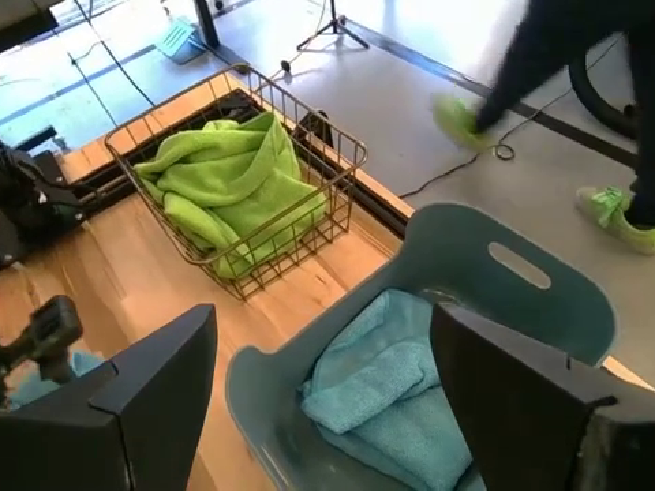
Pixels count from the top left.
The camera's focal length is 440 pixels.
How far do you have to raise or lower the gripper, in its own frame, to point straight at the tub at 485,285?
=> down by 13.3cm
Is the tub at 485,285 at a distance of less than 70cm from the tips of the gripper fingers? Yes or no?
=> yes
